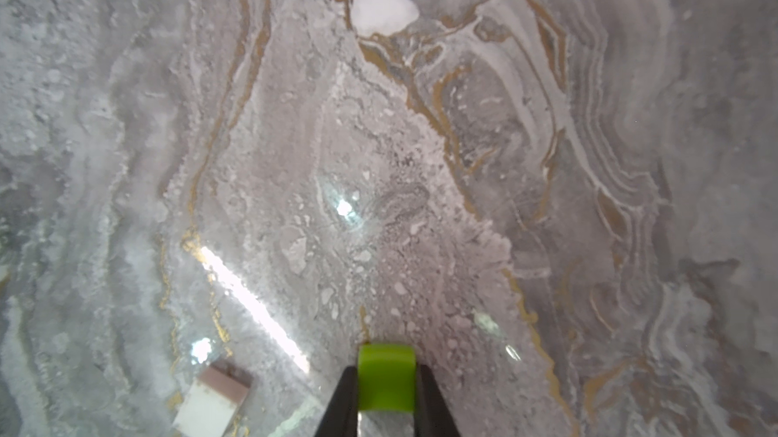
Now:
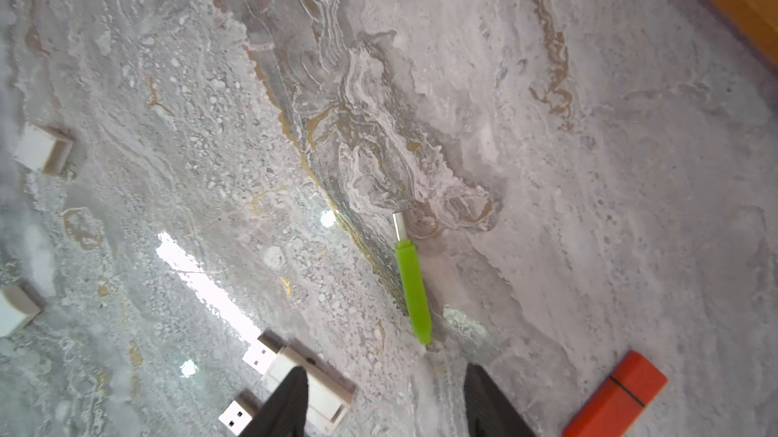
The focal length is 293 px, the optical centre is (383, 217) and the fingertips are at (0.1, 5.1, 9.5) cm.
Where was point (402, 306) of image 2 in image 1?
out of view
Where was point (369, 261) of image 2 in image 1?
out of view
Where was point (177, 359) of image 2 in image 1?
out of view
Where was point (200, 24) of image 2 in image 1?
[441, 236]
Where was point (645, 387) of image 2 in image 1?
out of view
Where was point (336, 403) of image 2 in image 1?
out of view
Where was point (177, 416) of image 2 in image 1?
out of view
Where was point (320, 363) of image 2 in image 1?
out of view
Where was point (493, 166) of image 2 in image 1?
out of view
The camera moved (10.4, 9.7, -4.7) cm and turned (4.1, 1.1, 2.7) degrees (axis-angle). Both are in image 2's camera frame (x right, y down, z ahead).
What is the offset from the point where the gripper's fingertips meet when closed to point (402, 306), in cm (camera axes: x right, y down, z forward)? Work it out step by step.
In image 1: out of view, so can't triangulate
Depth by eye ~ 14.3 cm
Right of the camera ~ 1.0 cm
Down from the camera ~ 4.1 cm
Offset = (right, down, depth) - fingertips = (1.0, 4.1, 14.3) - (0.1, 5.1, 9.5) = (0.9, -1.0, 4.8) cm
Between the fingers? no
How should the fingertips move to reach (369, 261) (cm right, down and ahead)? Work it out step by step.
In image 1: out of view, so can't triangulate
Depth by eye ~ 14.3 cm
Right of the camera = (x - centre x) * depth / focal length = (369 - 383) * 14.3 / 293 = -0.7 cm
Down from the camera = (y - centre y) * depth / focal length = (261 - 217) * 14.3 / 293 = 2.1 cm
Offset = (right, down, depth) - fingertips = (-0.7, 2.1, 14.3) - (0.1, 5.1, 9.5) = (-0.8, -3.0, 4.8) cm
Between the fingers? no
